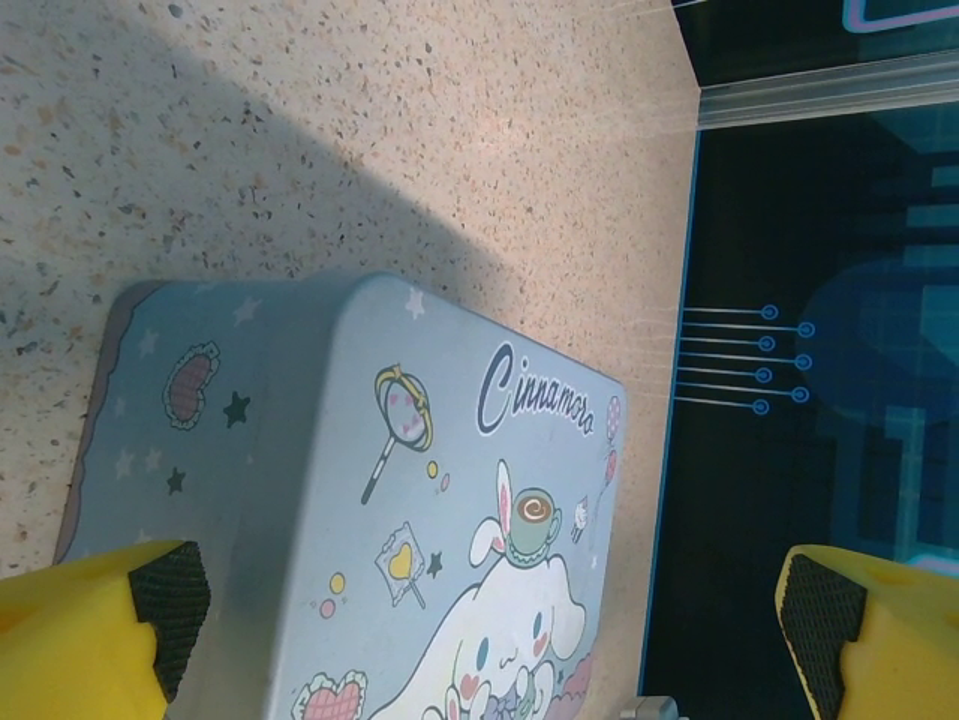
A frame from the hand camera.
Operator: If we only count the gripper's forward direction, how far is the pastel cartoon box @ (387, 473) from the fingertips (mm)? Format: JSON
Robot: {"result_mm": 20}
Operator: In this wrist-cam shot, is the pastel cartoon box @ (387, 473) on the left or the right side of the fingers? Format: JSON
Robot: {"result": "left"}
